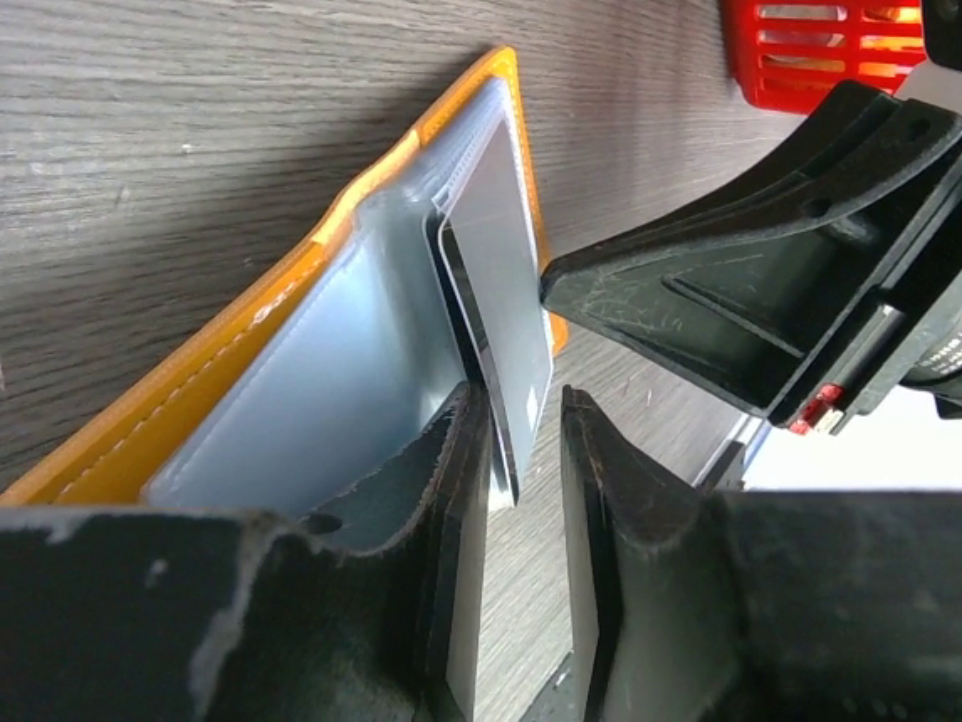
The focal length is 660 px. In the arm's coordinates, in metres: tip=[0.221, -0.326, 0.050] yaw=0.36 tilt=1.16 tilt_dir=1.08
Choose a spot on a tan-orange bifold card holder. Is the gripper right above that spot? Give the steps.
Tan-orange bifold card holder: pixel (326, 368)
Where the gripper would land: (503, 399)
Error right in the image ≈ -0.051 m
Error up in the image ≈ 0.021 m
Image right, in the arm's axes = (cos(yaw), sin(yaw)) = (cos(0.36), sin(0.36)) = (0.936, 0.352)
Image up, in the arm's axes = (-sin(yaw), cos(yaw)) = (-0.352, 0.936)
Move = error right × image right + error up × image up = -0.051 × (0.936, 0.352) + 0.021 × (-0.352, 0.936) = (-0.055, 0.002) m
New position = tip + move = (0.221, -0.326) + (-0.055, 0.002) = (0.166, -0.324) m
Length of the move = √((-0.055)² + 0.002²) = 0.055 m
Lined up (within 0.02 m)? 0.055 ≥ 0.02, so no
